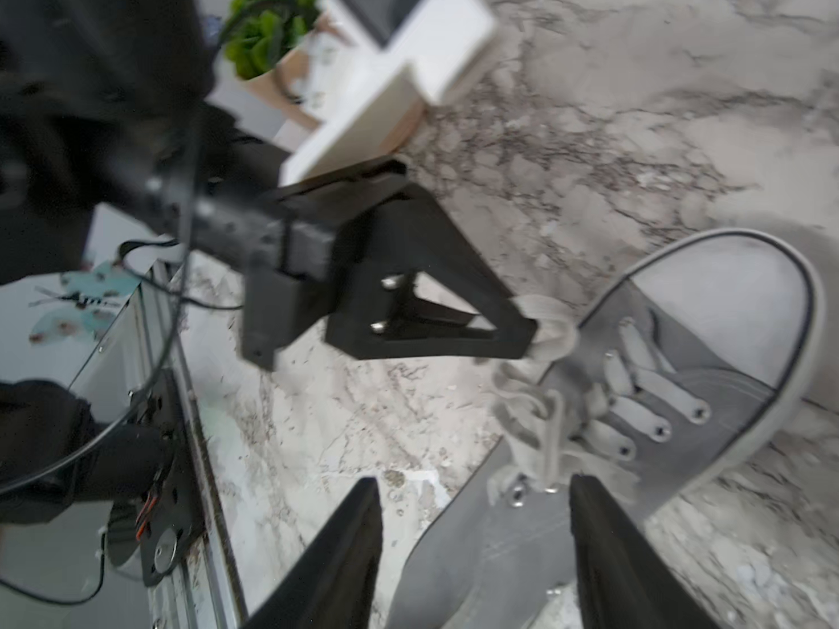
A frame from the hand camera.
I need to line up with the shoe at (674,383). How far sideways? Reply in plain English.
Estimate: 8.5 cm right.
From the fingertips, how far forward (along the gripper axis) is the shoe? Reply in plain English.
Looks like 6.3 cm.
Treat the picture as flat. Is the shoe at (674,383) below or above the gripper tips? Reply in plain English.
In the picture, the shoe at (674,383) is above the gripper tips.
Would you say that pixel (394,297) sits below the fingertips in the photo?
No.
